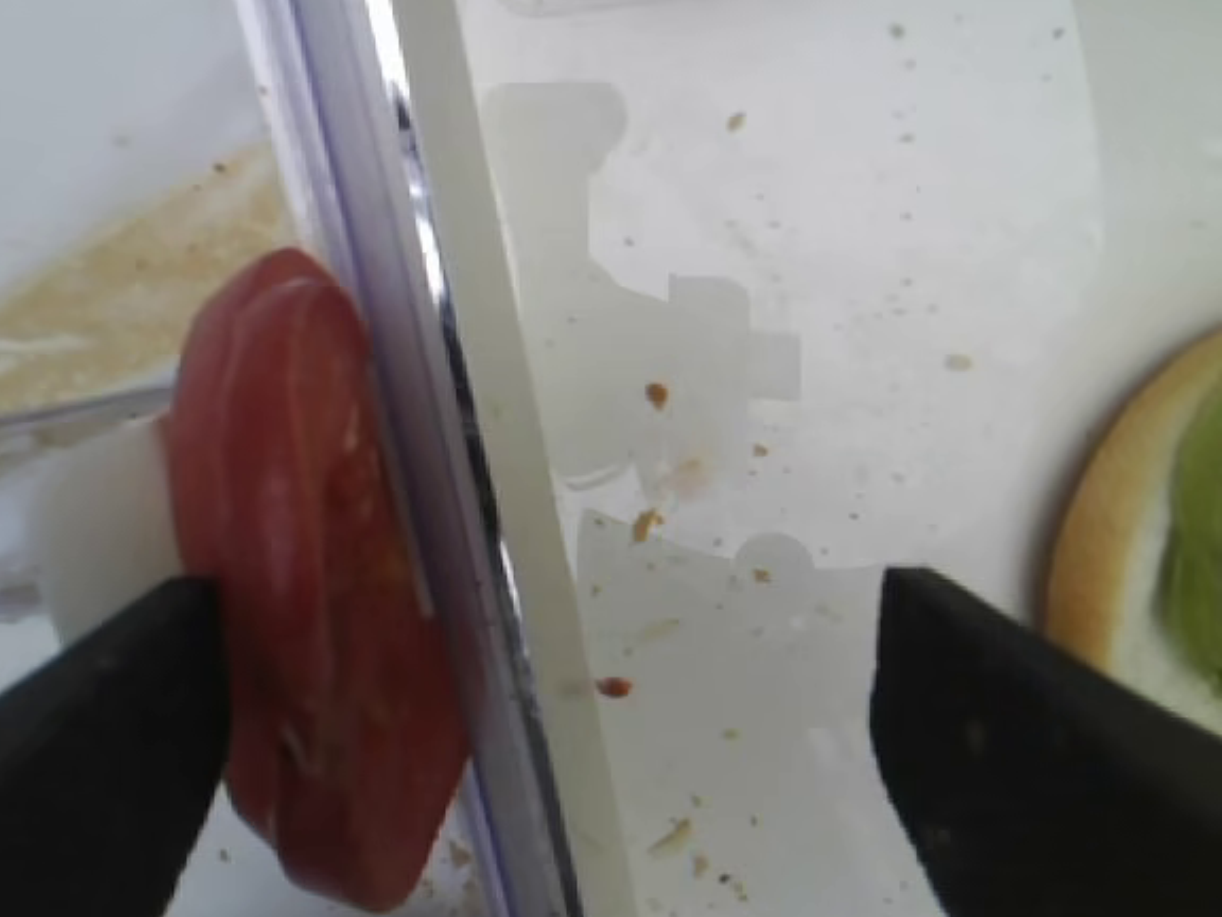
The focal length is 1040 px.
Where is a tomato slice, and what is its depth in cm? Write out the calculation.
Location: (346, 758)
Endpoints: (246, 268), (377, 909)
Size in the image = √((377 − 246)² + (909 − 268)²) = 654 px
True size ≈ 8.5 cm
Depth = focal length × true size / size in the image = 1040 × 8.5 / 654 = 13.5 cm
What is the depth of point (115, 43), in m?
0.161
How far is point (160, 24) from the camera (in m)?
0.161
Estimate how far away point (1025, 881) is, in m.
0.088
